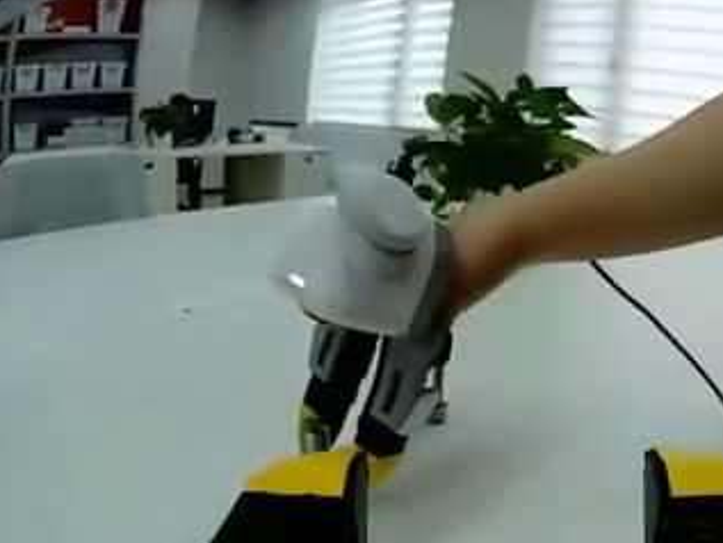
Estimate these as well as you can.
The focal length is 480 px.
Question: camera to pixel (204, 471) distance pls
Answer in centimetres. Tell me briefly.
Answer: Estimated at 32 cm.

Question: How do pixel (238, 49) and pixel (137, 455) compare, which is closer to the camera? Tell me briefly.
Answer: That's pixel (137, 455).

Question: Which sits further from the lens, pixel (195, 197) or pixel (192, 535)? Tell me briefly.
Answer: Pixel (195, 197), it's more distant.

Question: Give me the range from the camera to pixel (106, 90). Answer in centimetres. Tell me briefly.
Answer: 381 cm from the camera.

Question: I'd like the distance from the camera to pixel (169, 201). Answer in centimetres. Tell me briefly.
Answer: Roughly 236 cm.

